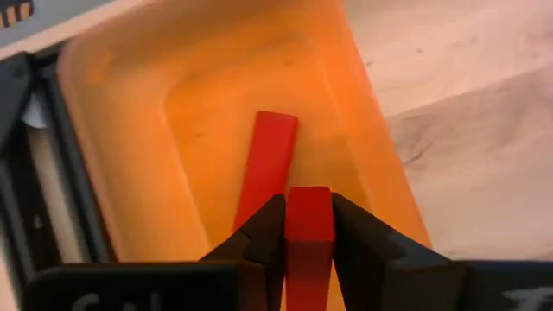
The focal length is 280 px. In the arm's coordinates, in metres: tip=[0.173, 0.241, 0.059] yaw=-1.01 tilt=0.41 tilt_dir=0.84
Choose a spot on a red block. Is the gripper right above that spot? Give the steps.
Red block: pixel (308, 215)
Spot straight below the gripper: (305, 207)
Offset right in the image ≈ 0.001 m
Offset up in the image ≈ 0.000 m
Image right, in the arm's axes = (cos(yaw), sin(yaw)) = (cos(-1.01), sin(-1.01)) = (0.532, -0.847)
Image up, in the arm's axes = (-sin(yaw), cos(yaw)) = (0.847, 0.532)
Move = offset right × image right + offset up × image up = 0.001 × (0.532, -0.847) + 0.000 × (0.847, 0.532) = (0.001, -0.001) m
New position = tip + move = (0.173, 0.241) + (0.001, -0.001) = (0.174, 0.240) m
Length of the move = √(0.001² + (-0.001)²) = 0.001 m
Lined up (within 0.02 m)? 0.001 < 0.02, so yes
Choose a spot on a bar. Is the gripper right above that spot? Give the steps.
Bar: pixel (267, 164)
Spot straight below the gripper: (305, 207)
Offset right in the image ≈ -0.024 m
Offset up in the image ≈ 0.018 m
Image right, in the arm's axes = (cos(yaw), sin(yaw)) = (cos(-1.01), sin(-1.01)) = (0.532, -0.847)
Image up, in the arm's axes = (-sin(yaw), cos(yaw)) = (0.847, 0.532)
Move = offset right × image right + offset up × image up = -0.024 × (0.532, -0.847) + 0.018 × (0.847, 0.532) = (0.002, 0.030) m
New position = tip + move = (0.173, 0.241) + (0.002, 0.030) = (0.175, 0.271) m
Length of the move = √(0.002² + 0.030²) = 0.030 m
Lined up (within 0.02 m)? 0.030 ≥ 0.02, so no
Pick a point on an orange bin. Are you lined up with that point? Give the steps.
Orange bin: pixel (130, 130)
Spot straight below the gripper: (305, 207)
Offset right in the image ≈ -0.116 m
Offset up in the image ≈ 0.041 m
Image right, in the arm's axes = (cos(yaw), sin(yaw)) = (cos(-1.01), sin(-1.01)) = (0.532, -0.847)
Image up, in the arm's axes = (-sin(yaw), cos(yaw)) = (0.847, 0.532)
Move = offset right × image right + offset up × image up = -0.116 × (0.532, -0.847) + 0.041 × (0.847, 0.532) = (-0.027, 0.120) m
New position = tip + move = (0.173, 0.241) + (-0.027, 0.120) = (0.146, 0.361) m
Length of the move = √((-0.027)² + 0.120²) = 0.123 m
Lined up (within 0.02 m)? 0.123 ≥ 0.02, so no
